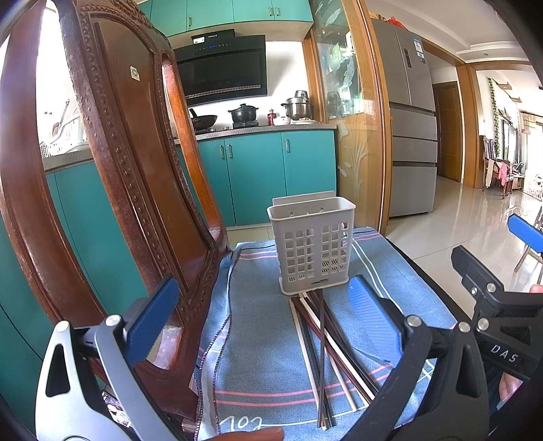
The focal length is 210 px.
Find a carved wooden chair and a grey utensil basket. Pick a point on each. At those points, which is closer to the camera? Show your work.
Carved wooden chair: pixel (129, 162), depth: about 18.6 cm
Grey utensil basket: pixel (311, 244), depth: about 34.3 cm
Compare the depths: 18.6 < 34.3
Closer to the camera: carved wooden chair
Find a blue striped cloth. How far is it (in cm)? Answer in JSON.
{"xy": [257, 356], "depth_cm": 25.2}
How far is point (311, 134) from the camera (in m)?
1.49
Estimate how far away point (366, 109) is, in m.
1.01
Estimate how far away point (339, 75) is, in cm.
121.2
